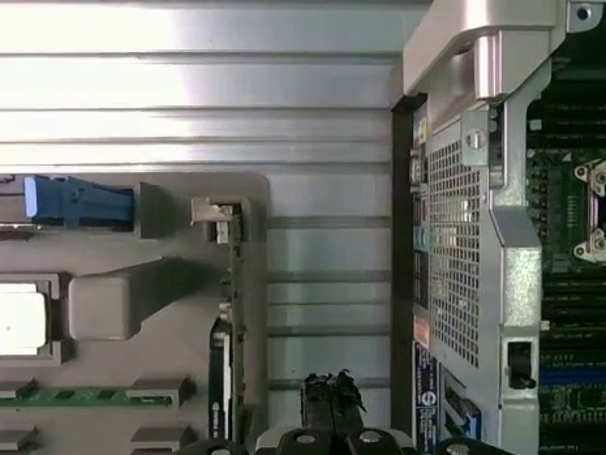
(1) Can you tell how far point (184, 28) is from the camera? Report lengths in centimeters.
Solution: About 37.4cm from the camera.
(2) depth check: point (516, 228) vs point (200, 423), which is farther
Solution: Farther: point (200, 423)
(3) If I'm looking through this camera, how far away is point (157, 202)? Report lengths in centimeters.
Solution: I'd say 36.0cm.
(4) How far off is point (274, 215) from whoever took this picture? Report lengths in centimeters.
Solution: Around 37.6cm.
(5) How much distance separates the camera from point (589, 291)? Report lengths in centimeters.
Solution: Roughly 35.9cm.
